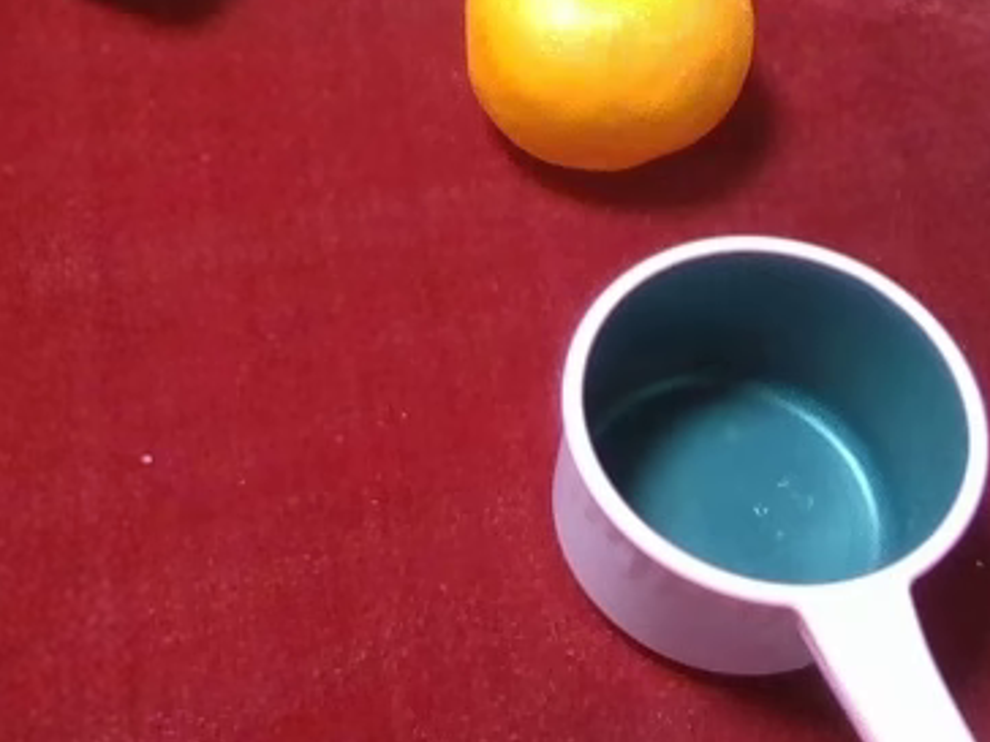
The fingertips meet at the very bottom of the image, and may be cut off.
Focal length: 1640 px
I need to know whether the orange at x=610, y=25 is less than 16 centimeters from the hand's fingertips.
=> no
